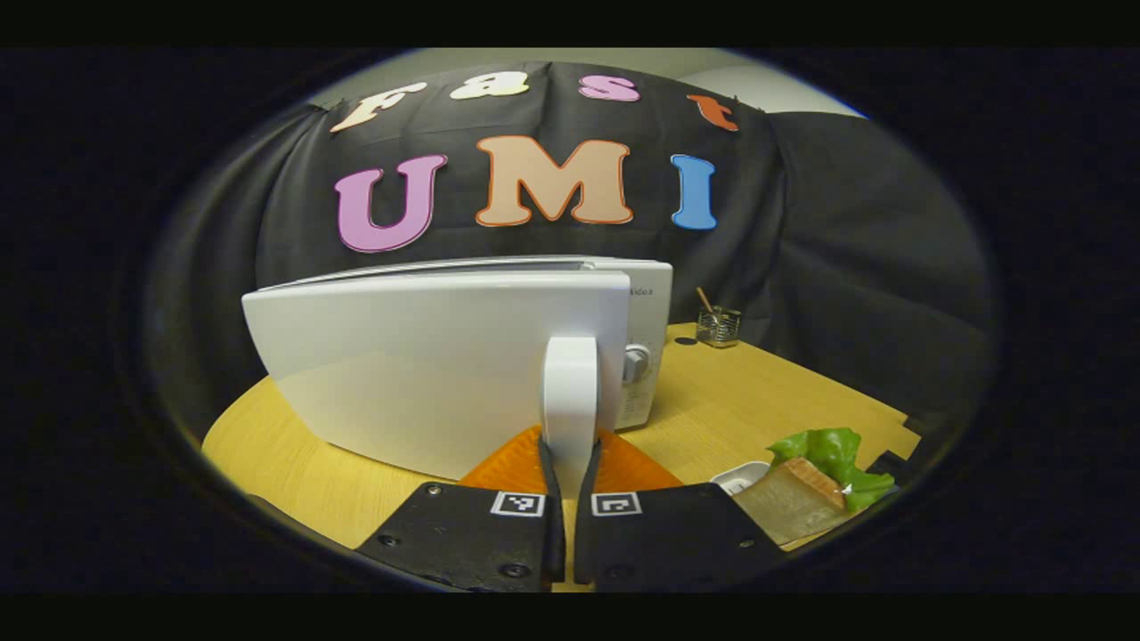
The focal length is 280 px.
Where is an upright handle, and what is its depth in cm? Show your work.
Pixel: (570, 392)
Edges: (541, 416), (597, 418)
Apparent size = √((597 - 541)² + (418 - 416)²) = 56 px
Actual size ≈ 2.4 cm
Depth = focal length · actual size / apparent size = 280 · 2.4 / 56 = 12.0 cm
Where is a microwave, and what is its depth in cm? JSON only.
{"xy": [647, 295], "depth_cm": 24.6}
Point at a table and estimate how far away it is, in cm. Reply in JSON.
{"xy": [765, 401], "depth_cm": 35.9}
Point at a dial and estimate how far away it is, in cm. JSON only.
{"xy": [633, 363], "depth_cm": 25.8}
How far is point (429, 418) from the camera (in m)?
0.167
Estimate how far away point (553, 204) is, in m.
0.580
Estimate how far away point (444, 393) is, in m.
0.159
